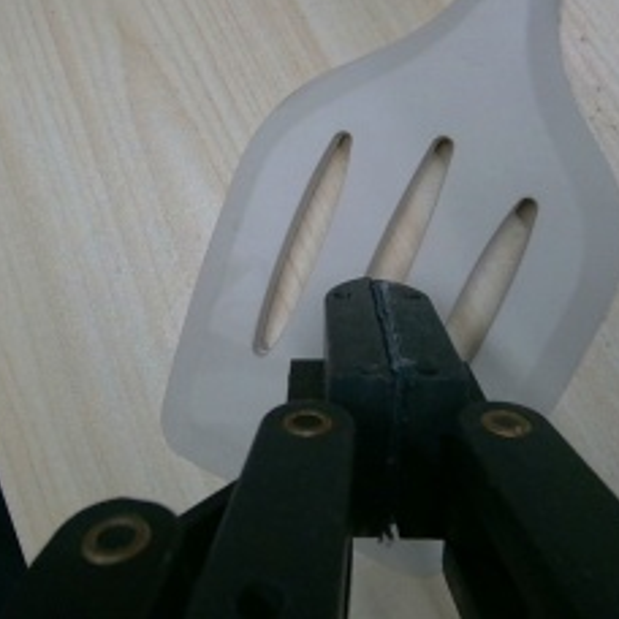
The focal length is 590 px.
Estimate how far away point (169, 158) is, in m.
0.131
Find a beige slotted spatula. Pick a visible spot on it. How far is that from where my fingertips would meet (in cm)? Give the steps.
Where the fingertips would meet: pixel (366, 327), depth ≈ 11.2 cm
Beige slotted spatula: pixel (454, 99), depth ≈ 12.0 cm
Ahead = object depth - fingertip depth = 12.0 - 11.2 = 0.8 cm
Right of the fingertips ≈ 1.9 cm
Down from the fingertips ≈ -4.6 cm
Distance = sqrt(ahead^2 + right^2 + down^2) = sqrt(0.8^2 + 1.9^2 + (-4.6)^2) = 5.0 cm
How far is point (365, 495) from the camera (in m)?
0.076
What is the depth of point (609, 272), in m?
0.109
